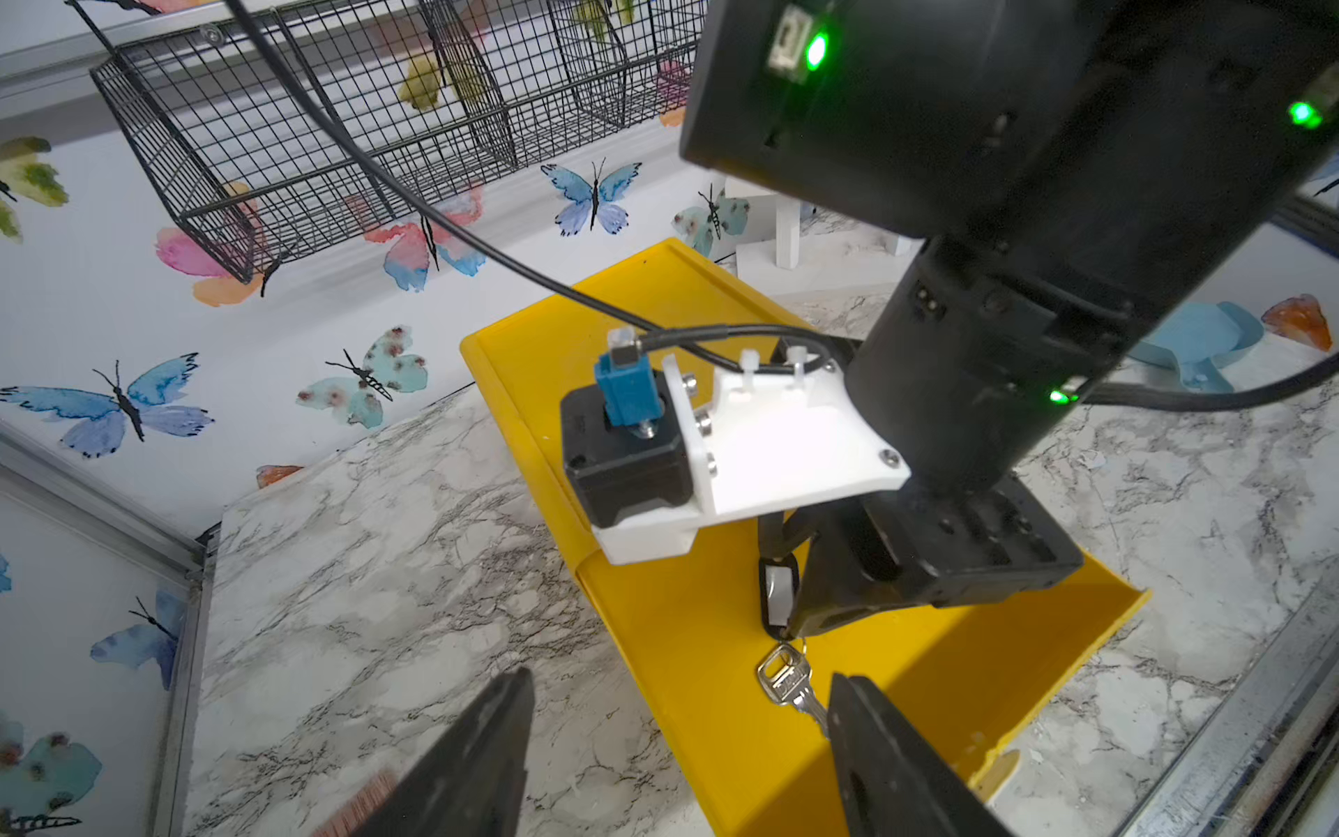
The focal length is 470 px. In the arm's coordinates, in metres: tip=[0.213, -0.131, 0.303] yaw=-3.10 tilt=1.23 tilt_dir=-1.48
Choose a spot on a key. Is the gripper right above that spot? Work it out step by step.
Key: at (787, 681)
Where the gripper would land: below the image
Gap right in the image ≈ 0.033 m
Gap up in the image ≈ 0.047 m
Image right, in the arm's axes = (cos(yaw), sin(yaw)) = (cos(-3.10), sin(-3.10)) = (-0.999, -0.042)
Image up, in the arm's axes = (-sin(yaw), cos(yaw)) = (0.042, -0.999)
Move = gap right · image right + gap up · image up = 0.033 · (-0.999, -0.042) + 0.047 · (0.042, -0.999) = (-0.031, -0.048) m
New position = tip + move = (0.213, -0.131) + (-0.031, -0.048) = (0.182, -0.179) m
Length of the move = √((-0.031)² + (-0.048)²) = 0.057 m
Lined up (within 0.02 m)? 0.057 ≥ 0.02, so no
